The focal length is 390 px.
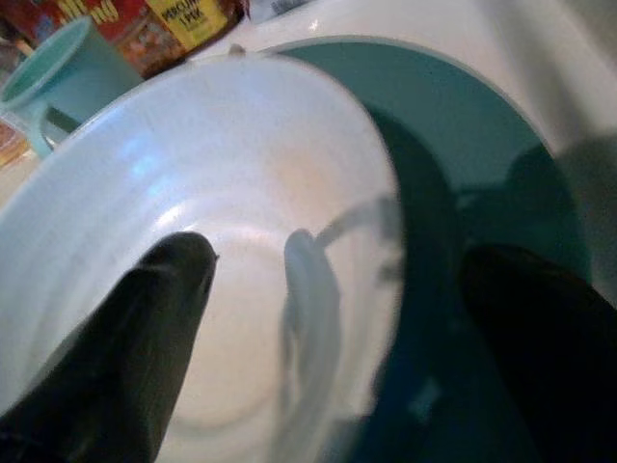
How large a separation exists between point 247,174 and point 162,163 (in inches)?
1.45

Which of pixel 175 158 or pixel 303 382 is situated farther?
pixel 175 158

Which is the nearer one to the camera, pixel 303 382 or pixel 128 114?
pixel 303 382

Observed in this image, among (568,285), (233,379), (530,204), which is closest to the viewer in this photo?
(568,285)

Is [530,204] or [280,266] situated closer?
[530,204]

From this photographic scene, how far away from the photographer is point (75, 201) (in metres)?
0.15

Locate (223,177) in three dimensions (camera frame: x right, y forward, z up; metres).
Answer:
(-0.034, 0.157, 0.020)

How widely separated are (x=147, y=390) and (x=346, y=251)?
0.217 ft

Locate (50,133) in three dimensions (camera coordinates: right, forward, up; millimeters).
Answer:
(-146, 222, 53)

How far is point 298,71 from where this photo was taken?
0.11 m

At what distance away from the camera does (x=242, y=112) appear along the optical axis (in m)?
0.14

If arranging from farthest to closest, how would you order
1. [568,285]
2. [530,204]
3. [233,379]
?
[233,379] > [530,204] > [568,285]

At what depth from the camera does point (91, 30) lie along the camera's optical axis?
25.4 centimetres

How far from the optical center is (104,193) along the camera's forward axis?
0.16 meters

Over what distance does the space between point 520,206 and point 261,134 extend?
8.7cm

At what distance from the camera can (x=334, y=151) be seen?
0.11m

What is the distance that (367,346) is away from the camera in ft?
0.24

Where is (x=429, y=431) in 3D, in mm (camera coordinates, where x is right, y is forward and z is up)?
(27, 87, -46)

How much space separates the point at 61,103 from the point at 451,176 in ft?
0.72

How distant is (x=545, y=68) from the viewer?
13.5cm

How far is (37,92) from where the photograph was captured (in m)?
0.22

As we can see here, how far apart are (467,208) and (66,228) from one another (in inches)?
5.78

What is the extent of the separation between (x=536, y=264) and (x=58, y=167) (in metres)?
0.16
